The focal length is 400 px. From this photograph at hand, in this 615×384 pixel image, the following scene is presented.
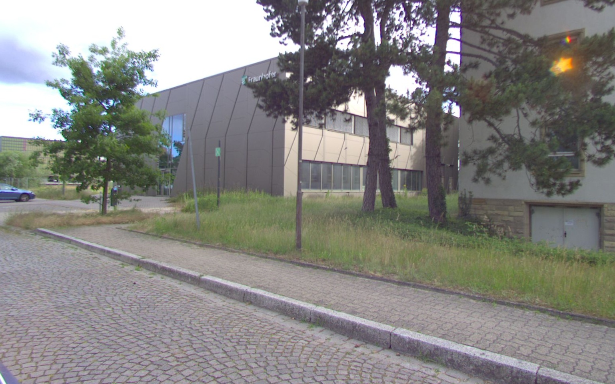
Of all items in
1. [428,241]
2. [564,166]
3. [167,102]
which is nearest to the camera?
[428,241]

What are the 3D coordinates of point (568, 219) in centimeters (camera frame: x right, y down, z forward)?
(1052, 106, 1603)

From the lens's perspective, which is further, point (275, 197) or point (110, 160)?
point (275, 197)

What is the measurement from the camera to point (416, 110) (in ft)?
31.0

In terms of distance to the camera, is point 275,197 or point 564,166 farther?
point 275,197

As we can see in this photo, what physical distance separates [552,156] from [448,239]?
3.56 metres

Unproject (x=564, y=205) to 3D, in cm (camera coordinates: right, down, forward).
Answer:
(1033, 52, 1596)

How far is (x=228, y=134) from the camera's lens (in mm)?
30744

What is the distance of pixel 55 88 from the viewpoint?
15.8m

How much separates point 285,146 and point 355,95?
51.0 ft

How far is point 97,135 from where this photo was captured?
14.4 meters

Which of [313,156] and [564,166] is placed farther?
[313,156]

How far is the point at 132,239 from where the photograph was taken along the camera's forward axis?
35.0 ft

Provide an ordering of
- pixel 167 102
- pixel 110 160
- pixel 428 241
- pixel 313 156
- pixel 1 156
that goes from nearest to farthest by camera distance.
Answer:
pixel 428 241 < pixel 110 160 < pixel 313 156 < pixel 167 102 < pixel 1 156

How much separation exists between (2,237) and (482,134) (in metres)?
18.2

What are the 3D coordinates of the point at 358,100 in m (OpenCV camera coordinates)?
(1.53, -2.65, 11.74)

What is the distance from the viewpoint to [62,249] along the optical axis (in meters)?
9.70

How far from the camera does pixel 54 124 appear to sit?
14.7 metres

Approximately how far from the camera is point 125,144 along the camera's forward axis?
1544 centimetres

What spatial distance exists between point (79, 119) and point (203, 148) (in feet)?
62.8

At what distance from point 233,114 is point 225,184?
528 cm

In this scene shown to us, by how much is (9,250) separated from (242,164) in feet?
67.3

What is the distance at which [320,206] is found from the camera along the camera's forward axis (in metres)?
22.7
